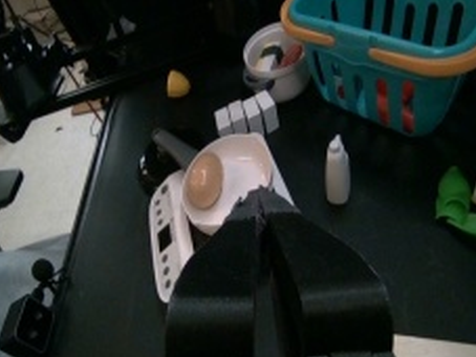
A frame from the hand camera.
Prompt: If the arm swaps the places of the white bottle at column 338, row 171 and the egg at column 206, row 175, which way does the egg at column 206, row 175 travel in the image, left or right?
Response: Right.

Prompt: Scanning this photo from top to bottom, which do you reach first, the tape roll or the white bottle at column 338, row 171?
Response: The tape roll.

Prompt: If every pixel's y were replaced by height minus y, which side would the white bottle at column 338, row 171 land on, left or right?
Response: Right.

